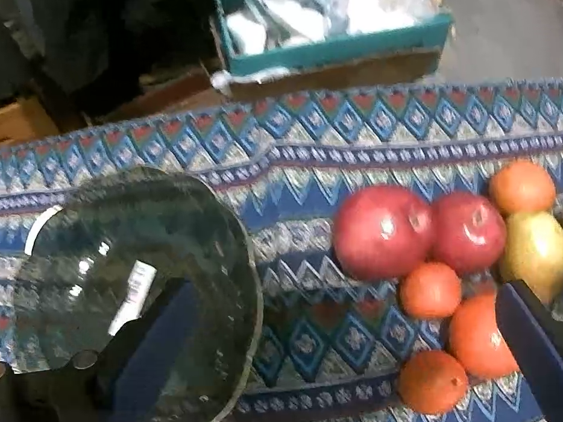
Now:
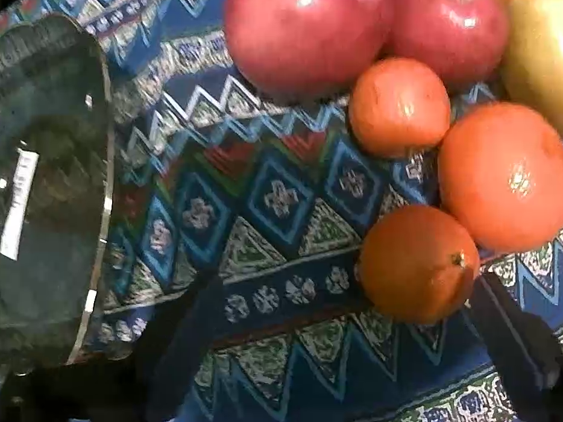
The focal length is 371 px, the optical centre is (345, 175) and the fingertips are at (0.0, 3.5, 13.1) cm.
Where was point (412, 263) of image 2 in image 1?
[429, 382]
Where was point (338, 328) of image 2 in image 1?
[381, 415]
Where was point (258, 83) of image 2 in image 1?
[351, 272]
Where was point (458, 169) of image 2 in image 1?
[461, 331]
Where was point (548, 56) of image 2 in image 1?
[528, 261]
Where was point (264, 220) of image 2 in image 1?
[344, 351]
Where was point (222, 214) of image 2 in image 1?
[320, 345]
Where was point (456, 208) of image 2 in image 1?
[457, 353]
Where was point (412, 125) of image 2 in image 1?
[438, 307]
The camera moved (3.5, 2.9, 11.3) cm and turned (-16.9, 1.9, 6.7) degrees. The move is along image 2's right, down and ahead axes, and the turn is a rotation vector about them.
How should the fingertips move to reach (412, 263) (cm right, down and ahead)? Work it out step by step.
Same point in image 1: (429, 382)
Lens distortion: too large to triangulate
Depth by eye ≈ 12.3 cm
Right of the camera = (x - centre x) * depth / focal length = (412 - 345) * 12.3 / 371 = 2.2 cm
Down from the camera = (y - centre y) * depth / focal length = (263 - 175) * 12.3 / 371 = 2.9 cm
Offset = (right, down, depth) - fingertips = (2.2, 2.9, 12.3) - (0.0, 3.5, 13.1) = (2.2, -0.6, -0.8) cm
Between the fingers? maybe
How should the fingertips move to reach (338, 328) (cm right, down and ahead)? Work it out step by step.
Same point in image 1: (381, 415)
Lens distortion: too large to triangulate
Depth by eye ≈ 14.2 cm
Right of the camera ≈ -0.3 cm
Down from the camera ≈ 6.3 cm
Offset = (right, down, depth) - fingertips = (-0.3, 6.3, 14.2) - (0.0, 3.5, 13.1) = (-0.3, 2.8, 1.1) cm
Between the fingers? no
